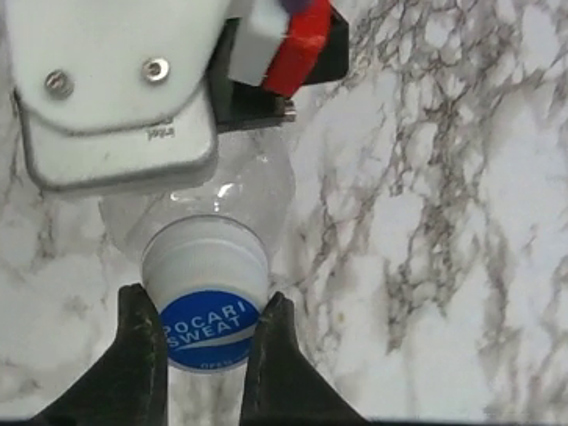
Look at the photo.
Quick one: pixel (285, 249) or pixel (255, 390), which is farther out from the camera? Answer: Pixel (285, 249).
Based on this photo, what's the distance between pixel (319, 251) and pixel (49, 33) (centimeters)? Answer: About 35.2 centimeters.
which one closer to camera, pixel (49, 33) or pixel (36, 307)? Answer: Pixel (49, 33).
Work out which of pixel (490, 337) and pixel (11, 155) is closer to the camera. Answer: Pixel (11, 155).
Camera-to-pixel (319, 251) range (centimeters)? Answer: About 46.4 centimeters.
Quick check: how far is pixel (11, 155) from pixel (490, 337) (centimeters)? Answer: About 39.1 centimeters.
